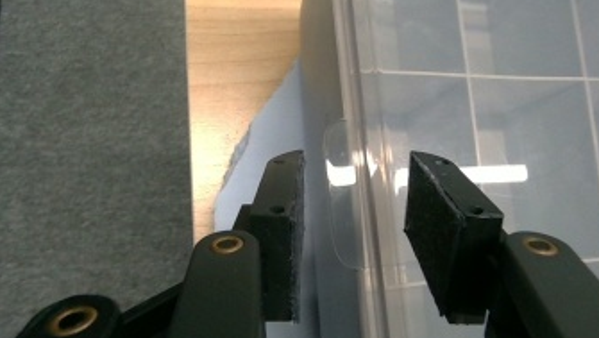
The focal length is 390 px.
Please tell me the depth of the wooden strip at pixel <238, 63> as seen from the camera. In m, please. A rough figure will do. 0.22
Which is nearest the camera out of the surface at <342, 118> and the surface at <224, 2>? surface at <342, 118>
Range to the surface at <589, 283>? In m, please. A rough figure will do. 0.06
